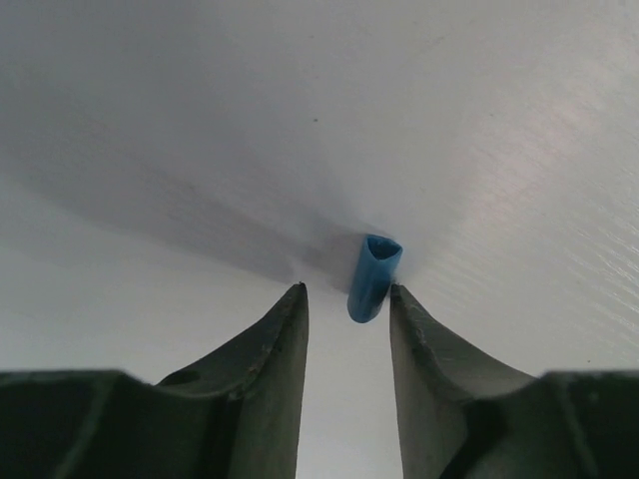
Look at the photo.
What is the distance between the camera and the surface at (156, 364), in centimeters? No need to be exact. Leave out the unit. 21
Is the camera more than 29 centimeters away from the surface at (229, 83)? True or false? False
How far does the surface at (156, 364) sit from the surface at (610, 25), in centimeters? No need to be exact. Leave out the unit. 22
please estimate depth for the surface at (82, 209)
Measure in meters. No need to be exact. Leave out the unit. 0.16
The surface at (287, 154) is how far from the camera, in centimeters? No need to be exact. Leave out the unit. 13
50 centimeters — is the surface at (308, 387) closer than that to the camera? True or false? True
